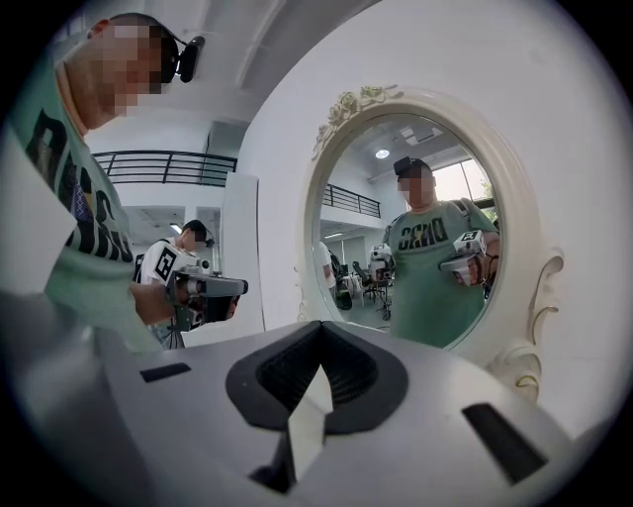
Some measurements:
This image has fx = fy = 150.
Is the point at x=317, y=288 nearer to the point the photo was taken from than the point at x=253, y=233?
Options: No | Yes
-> Yes
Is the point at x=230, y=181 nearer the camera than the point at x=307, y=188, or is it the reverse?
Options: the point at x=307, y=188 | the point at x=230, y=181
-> the point at x=307, y=188
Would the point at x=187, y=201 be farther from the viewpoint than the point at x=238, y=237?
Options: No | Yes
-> Yes
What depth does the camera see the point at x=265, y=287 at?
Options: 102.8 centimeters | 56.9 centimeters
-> 102.8 centimeters
